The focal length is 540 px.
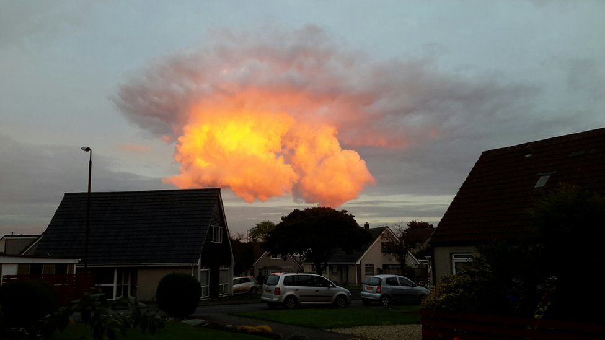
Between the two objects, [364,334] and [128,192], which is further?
[128,192]

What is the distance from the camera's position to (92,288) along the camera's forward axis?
169 inches

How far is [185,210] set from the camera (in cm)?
3806

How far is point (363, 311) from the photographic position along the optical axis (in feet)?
80.6

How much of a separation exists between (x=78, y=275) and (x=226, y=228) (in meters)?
14.3

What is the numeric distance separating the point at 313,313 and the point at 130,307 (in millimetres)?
20058

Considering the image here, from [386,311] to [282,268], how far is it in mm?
52823

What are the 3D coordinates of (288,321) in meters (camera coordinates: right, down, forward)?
(-0.51, 5.57, 20.00)

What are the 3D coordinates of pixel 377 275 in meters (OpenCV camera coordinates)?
(4.10, 5.82, 29.84)

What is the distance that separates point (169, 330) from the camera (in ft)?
55.2

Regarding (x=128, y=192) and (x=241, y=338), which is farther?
(x=128, y=192)

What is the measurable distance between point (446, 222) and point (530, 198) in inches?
144

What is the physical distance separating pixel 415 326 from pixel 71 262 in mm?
20074

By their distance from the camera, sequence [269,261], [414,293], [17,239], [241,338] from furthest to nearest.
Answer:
[269,261]
[17,239]
[414,293]
[241,338]

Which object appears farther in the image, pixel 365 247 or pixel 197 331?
pixel 365 247

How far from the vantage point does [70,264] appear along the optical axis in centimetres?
3086

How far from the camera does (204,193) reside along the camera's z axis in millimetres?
38875

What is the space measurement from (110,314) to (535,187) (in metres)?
19.7

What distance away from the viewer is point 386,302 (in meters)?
28.8

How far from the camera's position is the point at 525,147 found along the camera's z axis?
2367 cm

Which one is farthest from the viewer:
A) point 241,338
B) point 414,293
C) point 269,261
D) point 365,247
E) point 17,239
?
point 269,261

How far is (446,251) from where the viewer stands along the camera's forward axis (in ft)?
72.0

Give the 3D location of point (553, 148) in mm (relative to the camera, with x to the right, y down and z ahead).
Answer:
(10320, -891, 22312)
